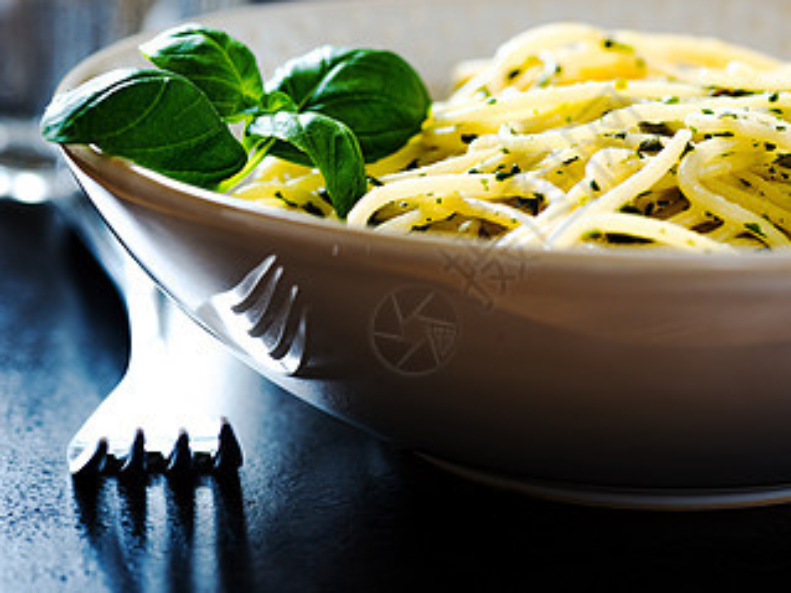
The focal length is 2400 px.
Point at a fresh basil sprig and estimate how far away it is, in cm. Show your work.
Position in the image: (246, 110)
Edge pixels: (48, 110), (425, 115)
Span in the image = sqrt((425 - 48)^2 + (115 - 110)^2) = 377 px
Actual span ≈ 6.6 cm
Depth = focal length * actual span / span in the image = 2400 * 6.6 / 377 = 42.0 cm
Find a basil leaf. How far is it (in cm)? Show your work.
Position in the image: (147, 125)
Edge pixels: (53, 100), (244, 150)
Span in the image = sqrt((244 - 53)^2 + (150 - 100)^2) = 197 px
Actual span ≈ 3.2 cm
Depth = focal length * actual span / span in the image = 2400 * 3.2 / 197 = 39.0 cm
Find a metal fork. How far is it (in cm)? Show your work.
Position in the image: (150, 383)
Edge pixels: (80, 194), (174, 477)
Span in the image = sqrt((174 - 80)^2 + (477 - 194)^2) = 298 px
Actual span ≈ 5.1 cm
Depth = focal length * actual span / span in the image = 2400 * 5.1 / 298 = 41.1 cm
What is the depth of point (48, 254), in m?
0.531
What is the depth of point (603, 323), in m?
0.339
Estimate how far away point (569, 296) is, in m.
0.336
